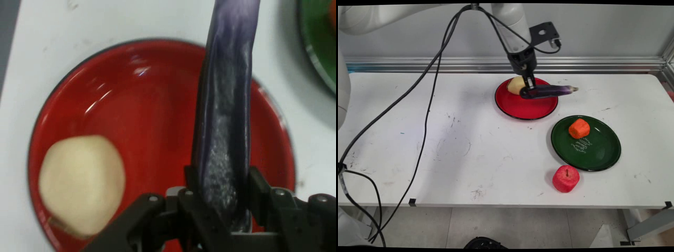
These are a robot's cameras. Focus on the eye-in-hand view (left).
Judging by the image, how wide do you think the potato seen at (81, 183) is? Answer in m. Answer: roughly 0.073 m
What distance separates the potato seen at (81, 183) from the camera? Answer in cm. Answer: roughly 26.4 cm
